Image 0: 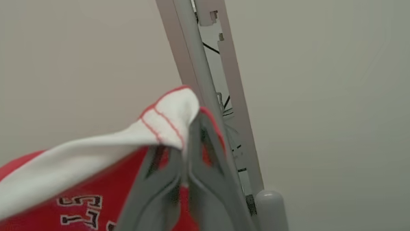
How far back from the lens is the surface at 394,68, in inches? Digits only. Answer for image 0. 15.0
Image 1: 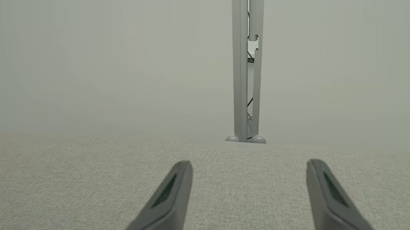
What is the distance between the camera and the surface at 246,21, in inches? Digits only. 26.6
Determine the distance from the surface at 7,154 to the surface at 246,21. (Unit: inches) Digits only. 20.7
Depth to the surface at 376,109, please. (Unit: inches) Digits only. 26.1
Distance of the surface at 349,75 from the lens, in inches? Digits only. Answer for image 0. 15.4
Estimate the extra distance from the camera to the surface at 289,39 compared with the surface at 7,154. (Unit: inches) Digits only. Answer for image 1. 8.2
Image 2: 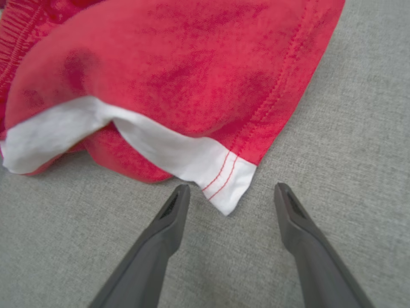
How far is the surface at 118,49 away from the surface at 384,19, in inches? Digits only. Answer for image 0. 11.5
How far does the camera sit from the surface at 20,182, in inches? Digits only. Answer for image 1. 14.4
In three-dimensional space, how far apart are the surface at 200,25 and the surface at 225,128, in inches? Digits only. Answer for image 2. 1.6
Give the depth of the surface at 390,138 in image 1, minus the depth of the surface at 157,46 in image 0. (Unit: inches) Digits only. 11.4
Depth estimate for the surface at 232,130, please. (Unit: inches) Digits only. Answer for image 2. 4.0
